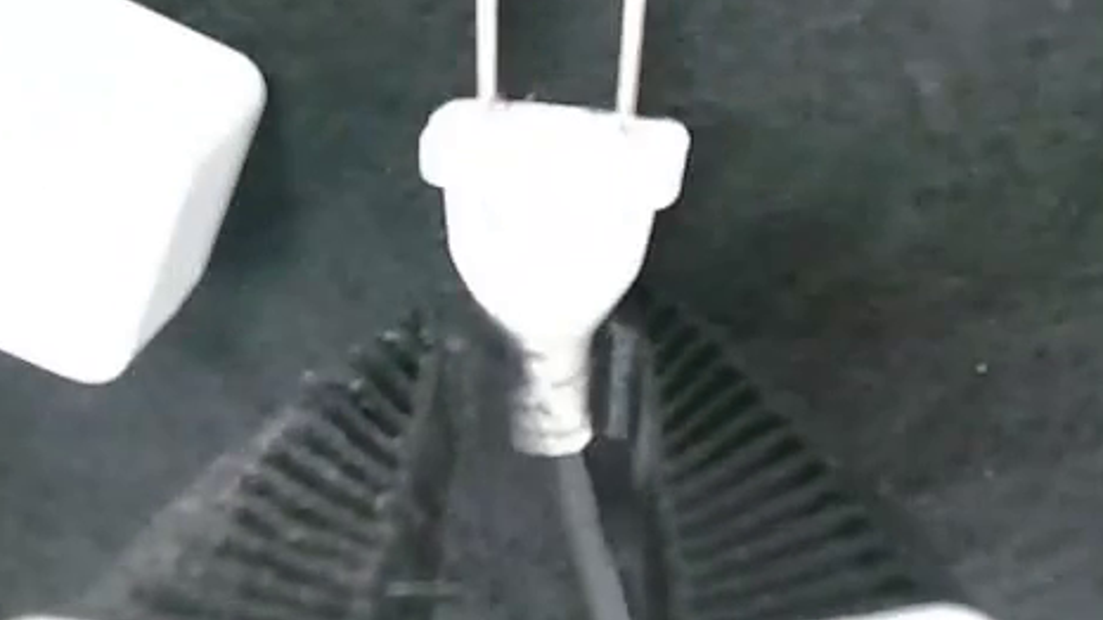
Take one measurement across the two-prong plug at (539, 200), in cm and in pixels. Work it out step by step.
Physical size ≈ 2.3 cm
Endpoints: (420, 157), (649, 240)
Apparent size = √((649 − 420)² + (240 − 157)²) = 244 px
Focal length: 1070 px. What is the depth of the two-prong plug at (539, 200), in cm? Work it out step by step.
Depth = focal length × physical size ÷ apparent size = 1070 × 2.3 ÷ 244 = 10.1 cm
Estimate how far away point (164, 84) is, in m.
0.090
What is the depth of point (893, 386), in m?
0.117
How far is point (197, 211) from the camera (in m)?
0.096
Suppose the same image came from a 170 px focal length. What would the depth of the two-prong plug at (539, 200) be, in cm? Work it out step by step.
Depth = focal length × physical size ÷ apparent size = 170 × 2.3 ÷ 244 = 1.6 cm
